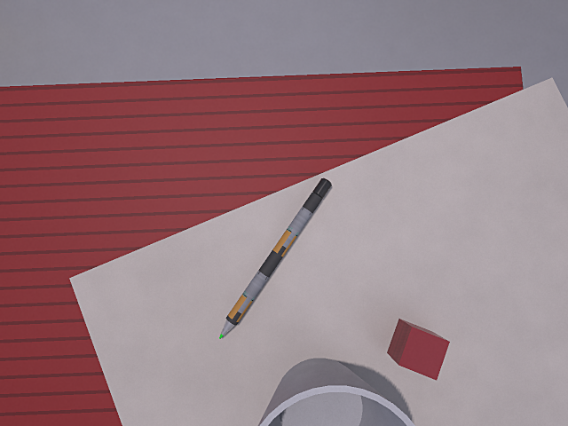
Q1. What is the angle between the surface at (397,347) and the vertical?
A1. About 0 degrees

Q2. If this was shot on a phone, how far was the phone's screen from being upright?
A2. About 85 degrees

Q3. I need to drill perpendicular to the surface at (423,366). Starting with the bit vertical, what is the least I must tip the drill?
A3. About 0 degrees

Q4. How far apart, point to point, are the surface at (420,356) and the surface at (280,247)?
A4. About 11.4 centimetres

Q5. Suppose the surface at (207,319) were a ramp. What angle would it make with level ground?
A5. About 0 degrees

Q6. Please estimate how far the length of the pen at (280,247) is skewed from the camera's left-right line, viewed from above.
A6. About 56 degrees

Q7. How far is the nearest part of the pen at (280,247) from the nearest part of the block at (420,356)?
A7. About 9.3 centimetres

